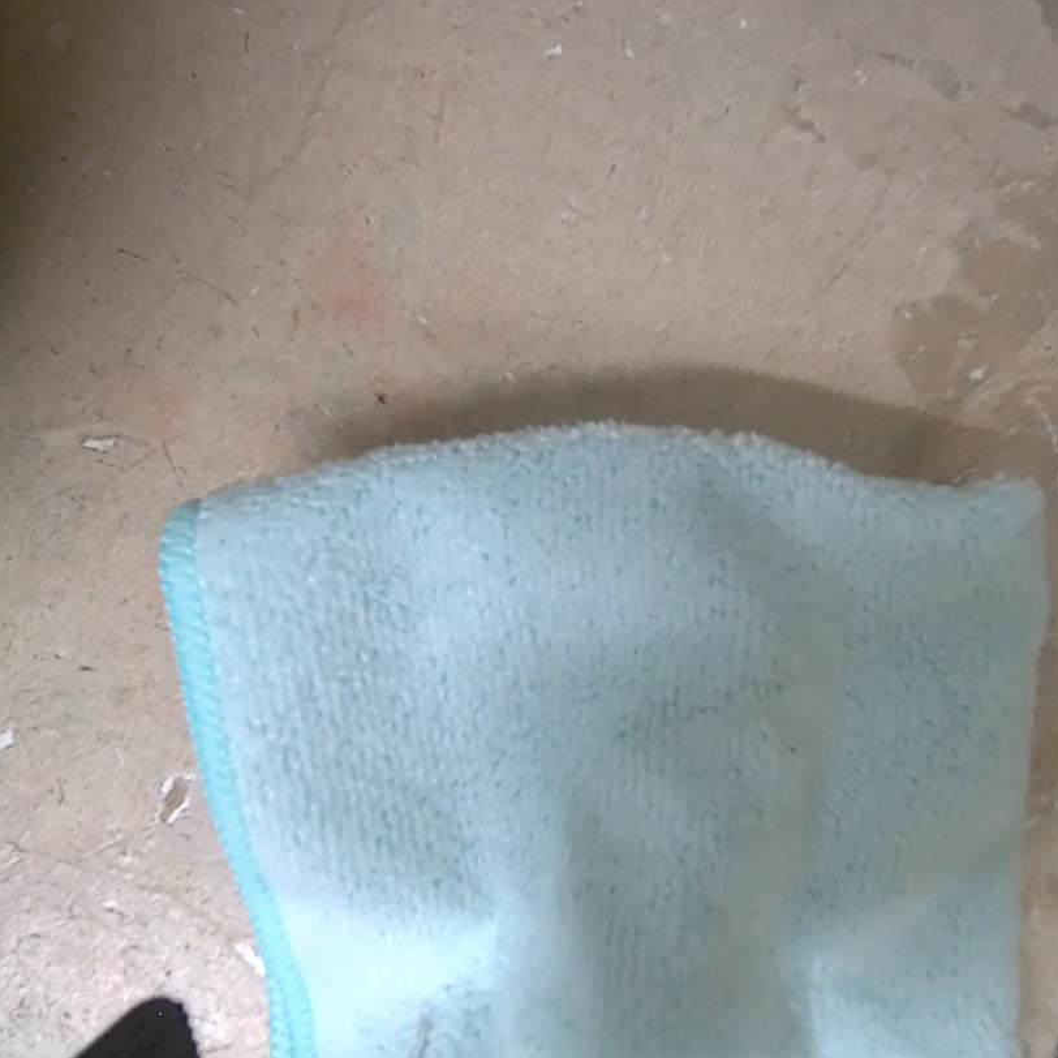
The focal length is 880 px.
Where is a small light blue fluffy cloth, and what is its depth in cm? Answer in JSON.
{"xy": [611, 688], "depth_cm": 14.4}
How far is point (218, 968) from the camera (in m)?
0.176
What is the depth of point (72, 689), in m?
0.182
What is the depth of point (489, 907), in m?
0.144
